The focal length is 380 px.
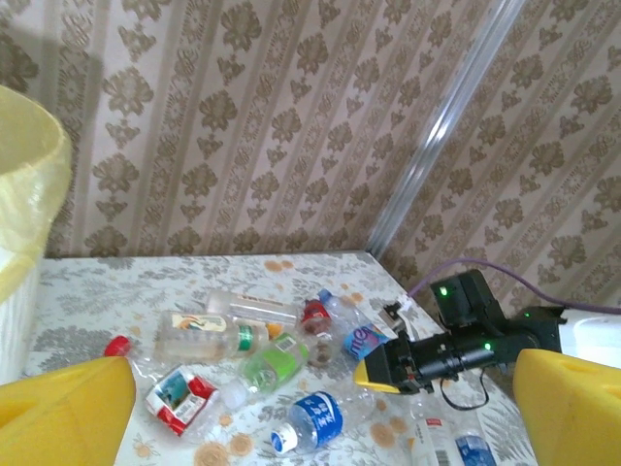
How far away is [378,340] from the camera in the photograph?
26.62 inches

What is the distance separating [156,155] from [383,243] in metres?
0.683

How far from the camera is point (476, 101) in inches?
34.94

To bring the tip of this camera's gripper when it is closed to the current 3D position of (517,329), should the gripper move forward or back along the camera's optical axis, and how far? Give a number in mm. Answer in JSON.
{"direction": "forward", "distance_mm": 350}

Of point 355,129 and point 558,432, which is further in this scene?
point 355,129

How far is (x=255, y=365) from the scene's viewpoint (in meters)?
0.528

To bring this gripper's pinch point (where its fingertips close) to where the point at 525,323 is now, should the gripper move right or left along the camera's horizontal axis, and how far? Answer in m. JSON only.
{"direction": "right", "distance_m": 0.247}

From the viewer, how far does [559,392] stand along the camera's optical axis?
76 mm

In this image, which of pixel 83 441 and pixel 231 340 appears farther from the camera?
pixel 231 340

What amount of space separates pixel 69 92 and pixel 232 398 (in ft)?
1.526

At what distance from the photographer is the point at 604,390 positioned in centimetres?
6.8

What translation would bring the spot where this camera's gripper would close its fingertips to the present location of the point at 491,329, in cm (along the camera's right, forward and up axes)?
(21.4, 36.3, -8.2)

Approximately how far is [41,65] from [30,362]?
1.225 feet

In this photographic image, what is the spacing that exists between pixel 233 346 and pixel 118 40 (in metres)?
0.456

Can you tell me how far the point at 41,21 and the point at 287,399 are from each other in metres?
0.590

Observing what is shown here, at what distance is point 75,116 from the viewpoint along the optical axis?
52.8cm

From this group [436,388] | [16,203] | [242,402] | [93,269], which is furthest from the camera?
[436,388]

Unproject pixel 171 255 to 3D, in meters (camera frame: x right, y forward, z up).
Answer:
(-0.287, 0.759, -0.045)

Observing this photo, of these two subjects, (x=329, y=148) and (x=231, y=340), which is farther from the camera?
(x=329, y=148)

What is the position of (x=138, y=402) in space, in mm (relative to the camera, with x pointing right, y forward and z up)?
(-222, 473, -213)

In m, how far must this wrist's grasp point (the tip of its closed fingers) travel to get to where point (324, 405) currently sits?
0.448

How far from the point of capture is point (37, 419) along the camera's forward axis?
0.065 meters

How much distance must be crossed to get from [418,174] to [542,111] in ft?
1.027

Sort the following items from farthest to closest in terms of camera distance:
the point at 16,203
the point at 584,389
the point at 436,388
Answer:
the point at 436,388 → the point at 16,203 → the point at 584,389

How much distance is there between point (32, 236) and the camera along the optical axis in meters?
0.322

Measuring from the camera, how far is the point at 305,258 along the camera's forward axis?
0.915m

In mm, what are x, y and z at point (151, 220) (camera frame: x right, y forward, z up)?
(-297, 690, 23)
